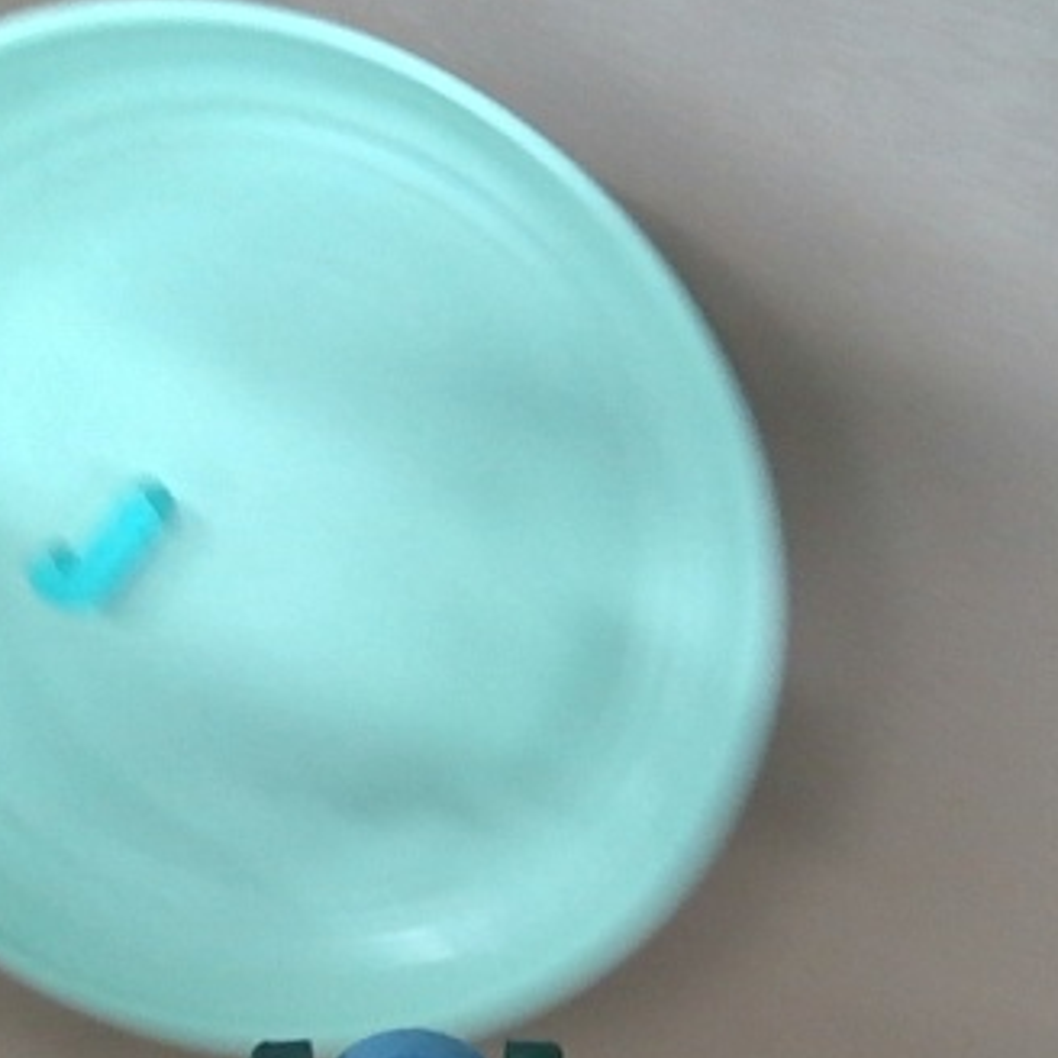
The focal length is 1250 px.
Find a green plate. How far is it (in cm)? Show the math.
Position in the image: (395, 737)
Edges: (241, 4), (241, 1046)
Span in pixels = 1046 − 4 = 1042 px
Real span ≈ 20.0 cm
Depth = focal length × real span / span in pixels = 1250 × 20.0 / 1042 = 24.0 cm
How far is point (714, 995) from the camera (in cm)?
27.2
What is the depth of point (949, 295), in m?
0.21
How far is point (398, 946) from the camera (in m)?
0.26
